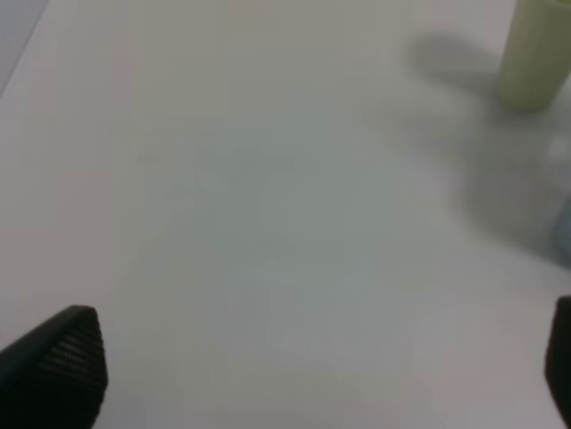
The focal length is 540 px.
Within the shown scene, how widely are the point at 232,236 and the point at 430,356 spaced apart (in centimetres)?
15.1

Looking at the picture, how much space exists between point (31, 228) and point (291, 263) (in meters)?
0.19

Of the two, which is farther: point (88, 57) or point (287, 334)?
point (88, 57)

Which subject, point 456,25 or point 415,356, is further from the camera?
point 456,25

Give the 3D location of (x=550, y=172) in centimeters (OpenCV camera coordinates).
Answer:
(19.6, -2.8, 40.3)

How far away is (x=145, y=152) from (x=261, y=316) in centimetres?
17.6

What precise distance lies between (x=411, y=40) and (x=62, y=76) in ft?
1.05

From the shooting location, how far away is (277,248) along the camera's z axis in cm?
37.2

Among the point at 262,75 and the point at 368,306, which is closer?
the point at 368,306

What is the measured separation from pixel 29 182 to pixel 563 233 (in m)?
0.38

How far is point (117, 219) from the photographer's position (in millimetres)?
393

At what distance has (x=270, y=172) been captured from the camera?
1.361 feet

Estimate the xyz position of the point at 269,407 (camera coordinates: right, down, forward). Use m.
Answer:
(-0.008, 0.109, 0.304)

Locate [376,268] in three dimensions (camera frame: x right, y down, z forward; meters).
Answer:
(0.061, 0.038, 0.359)

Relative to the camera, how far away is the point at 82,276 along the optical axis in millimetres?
363

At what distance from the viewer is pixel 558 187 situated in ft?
1.29

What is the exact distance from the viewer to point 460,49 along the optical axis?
0.49 meters

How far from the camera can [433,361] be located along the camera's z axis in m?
0.32

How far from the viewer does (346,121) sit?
17.47 inches

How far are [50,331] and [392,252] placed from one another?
0.945 feet

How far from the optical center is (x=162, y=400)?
12.15 inches
